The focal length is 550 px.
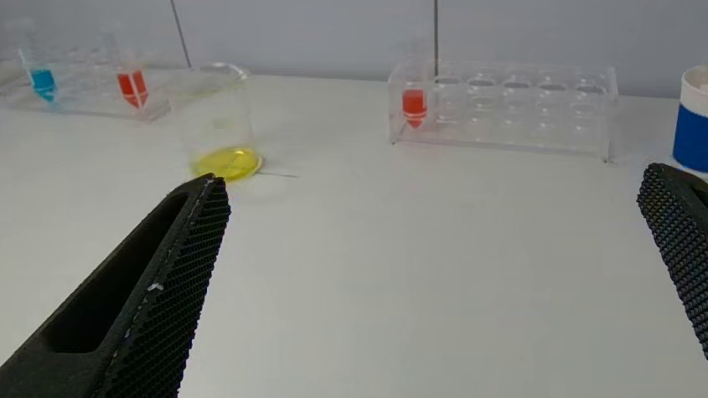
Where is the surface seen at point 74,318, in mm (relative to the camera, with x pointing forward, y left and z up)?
(88, 43, -19)

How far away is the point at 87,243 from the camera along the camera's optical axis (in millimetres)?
519

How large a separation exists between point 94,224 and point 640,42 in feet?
2.14

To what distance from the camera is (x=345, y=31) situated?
77.0cm

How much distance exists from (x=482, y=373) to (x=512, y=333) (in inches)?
1.68

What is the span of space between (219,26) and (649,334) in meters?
0.71

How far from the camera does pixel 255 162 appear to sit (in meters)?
0.60

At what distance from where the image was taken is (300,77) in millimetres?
813

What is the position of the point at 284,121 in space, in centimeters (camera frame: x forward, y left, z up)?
(69.3, 8.6, 9.6)

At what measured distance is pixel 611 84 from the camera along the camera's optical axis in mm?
636

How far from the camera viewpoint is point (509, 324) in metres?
0.39

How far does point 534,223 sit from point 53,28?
0.85 metres

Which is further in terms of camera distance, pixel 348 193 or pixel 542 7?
pixel 542 7

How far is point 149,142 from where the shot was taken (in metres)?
0.68

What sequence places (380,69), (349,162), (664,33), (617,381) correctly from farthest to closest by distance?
(380,69) > (664,33) > (349,162) > (617,381)

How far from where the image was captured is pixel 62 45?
3.096 ft

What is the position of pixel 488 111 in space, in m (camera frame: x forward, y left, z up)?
(0.653, -0.164, 0.105)

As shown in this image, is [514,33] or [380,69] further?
[380,69]

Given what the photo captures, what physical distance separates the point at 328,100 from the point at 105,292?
66.5 cm

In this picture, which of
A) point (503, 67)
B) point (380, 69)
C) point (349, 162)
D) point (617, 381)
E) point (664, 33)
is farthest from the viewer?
point (380, 69)

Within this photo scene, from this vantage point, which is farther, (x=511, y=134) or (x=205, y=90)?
(x=511, y=134)

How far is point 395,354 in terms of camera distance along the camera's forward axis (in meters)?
0.38

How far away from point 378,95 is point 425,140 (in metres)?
0.15
